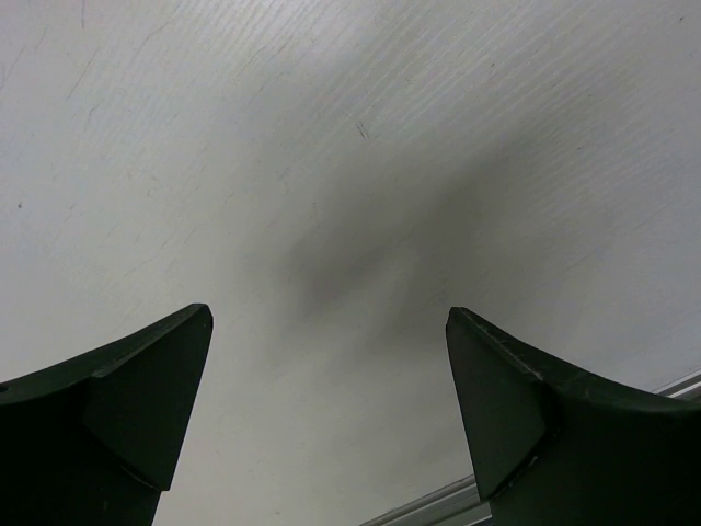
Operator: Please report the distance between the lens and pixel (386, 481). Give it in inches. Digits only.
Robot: 11.2
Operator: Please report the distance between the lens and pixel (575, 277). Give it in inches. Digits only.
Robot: 7.7
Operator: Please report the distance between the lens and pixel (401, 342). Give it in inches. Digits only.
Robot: 8.9
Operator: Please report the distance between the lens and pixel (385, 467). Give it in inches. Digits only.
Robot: 10.9
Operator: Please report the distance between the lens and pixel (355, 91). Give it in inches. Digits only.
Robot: 6.6
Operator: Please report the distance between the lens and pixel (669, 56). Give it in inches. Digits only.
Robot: 5.9
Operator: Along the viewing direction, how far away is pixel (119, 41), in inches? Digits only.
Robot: 6.6
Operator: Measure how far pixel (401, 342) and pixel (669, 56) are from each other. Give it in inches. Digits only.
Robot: 6.3
